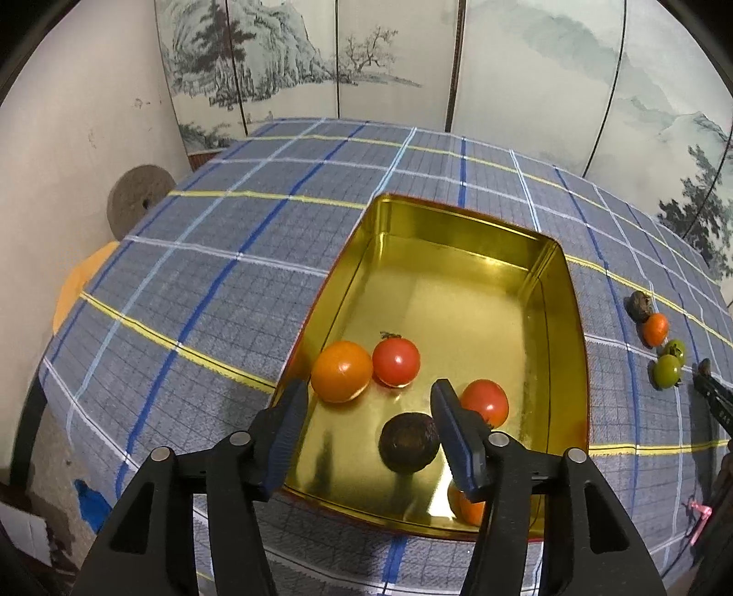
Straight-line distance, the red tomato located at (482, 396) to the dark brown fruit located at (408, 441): 5.1 centimetres.
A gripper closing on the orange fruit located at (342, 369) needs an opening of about 3.9 centimetres.
